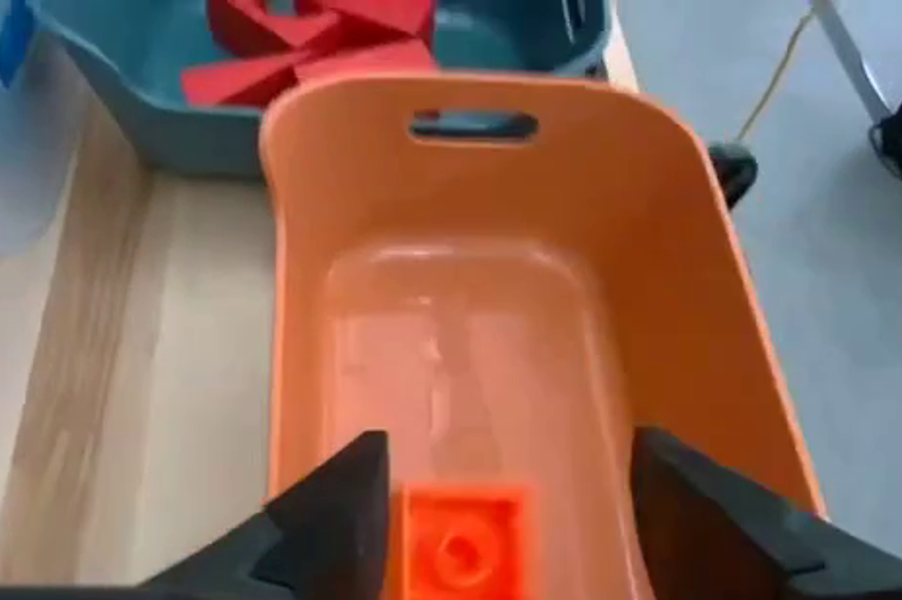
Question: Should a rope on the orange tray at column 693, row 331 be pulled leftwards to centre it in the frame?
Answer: yes

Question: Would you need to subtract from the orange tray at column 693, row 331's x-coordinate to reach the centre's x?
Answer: yes

